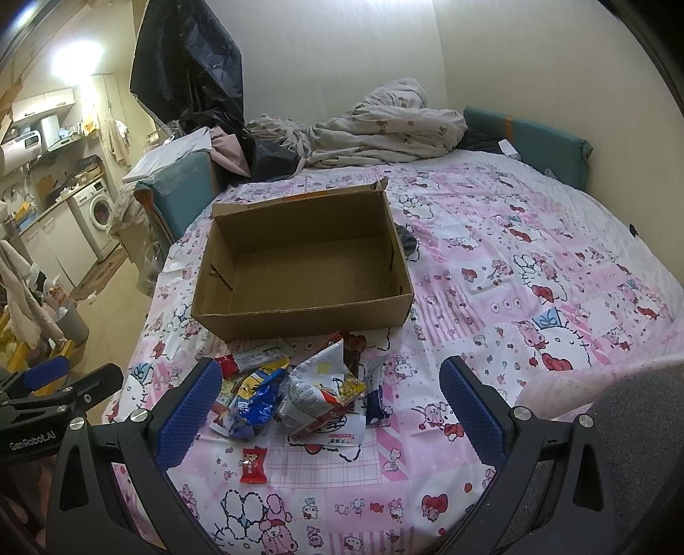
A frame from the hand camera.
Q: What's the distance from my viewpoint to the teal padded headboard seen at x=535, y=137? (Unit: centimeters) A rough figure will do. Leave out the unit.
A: 75
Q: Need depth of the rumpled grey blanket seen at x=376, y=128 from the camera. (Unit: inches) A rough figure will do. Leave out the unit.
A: 38
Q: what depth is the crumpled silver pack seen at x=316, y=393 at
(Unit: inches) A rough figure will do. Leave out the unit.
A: 8
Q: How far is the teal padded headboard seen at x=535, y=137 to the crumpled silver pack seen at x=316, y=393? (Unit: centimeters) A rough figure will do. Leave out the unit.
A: 127
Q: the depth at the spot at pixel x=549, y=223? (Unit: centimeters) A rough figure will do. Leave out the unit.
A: 49
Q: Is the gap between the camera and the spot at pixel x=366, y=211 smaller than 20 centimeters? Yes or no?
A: no
